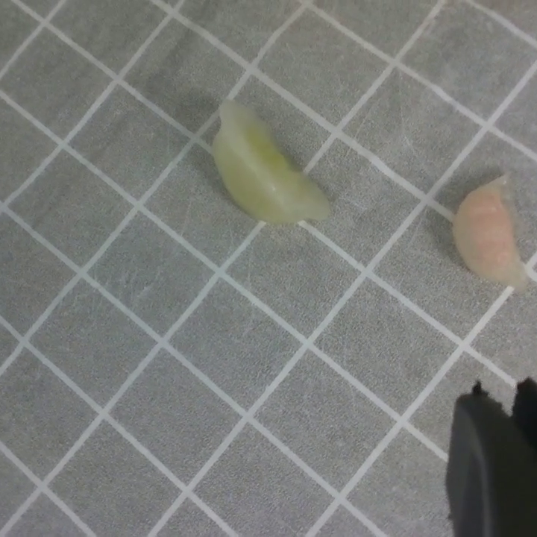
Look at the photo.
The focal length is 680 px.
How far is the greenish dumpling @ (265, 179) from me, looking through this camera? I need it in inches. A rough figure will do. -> 11 in
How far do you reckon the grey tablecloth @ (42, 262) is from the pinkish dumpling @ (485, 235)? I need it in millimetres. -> 189 mm
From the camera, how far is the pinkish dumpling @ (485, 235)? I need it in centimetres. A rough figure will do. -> 26 cm
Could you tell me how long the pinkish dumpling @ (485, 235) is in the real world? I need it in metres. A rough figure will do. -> 0.04 m
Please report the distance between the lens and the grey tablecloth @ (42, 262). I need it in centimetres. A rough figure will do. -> 31 cm
